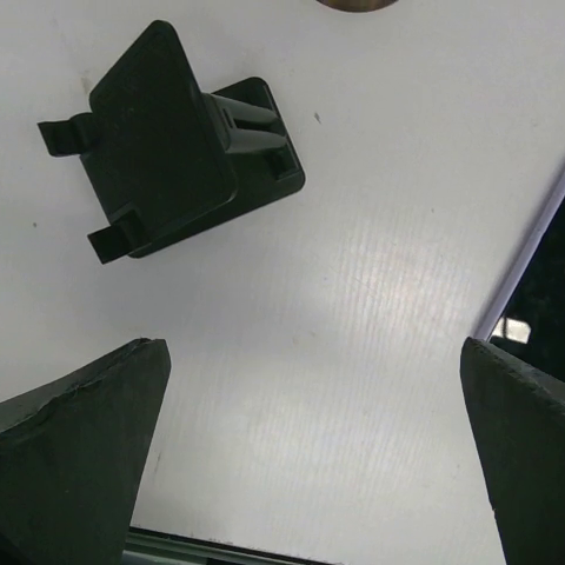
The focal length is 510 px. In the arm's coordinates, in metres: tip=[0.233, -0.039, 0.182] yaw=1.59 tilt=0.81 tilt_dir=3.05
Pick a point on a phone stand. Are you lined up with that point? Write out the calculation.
Phone stand: pixel (164, 141)
Where the gripper would land, going straight down: (285, 300)
Offset right in the image ~ -0.052 m
Offset up in the image ~ 0.072 m
Image right, in the arm's axes = (cos(yaw), sin(yaw)) = (cos(1.59), sin(1.59)) = (-0.019, 1.000)
Image up, in the arm's axes = (-sin(yaw), cos(yaw)) = (-1.000, -0.019)
Move = offset right * image right + offset up * image up = -0.052 * (-0.019, 1.000) + 0.072 * (-1.000, -0.019) = (-0.071, -0.053) m
Target = tip + move = (0.233, -0.039) + (-0.071, -0.053) = (0.162, -0.092) m
Distance to move = sqrt((-0.071)**2 + (-0.053)**2) = 0.089 m
Lined up (within 0.02 m)? 0.089 >= 0.02, so no
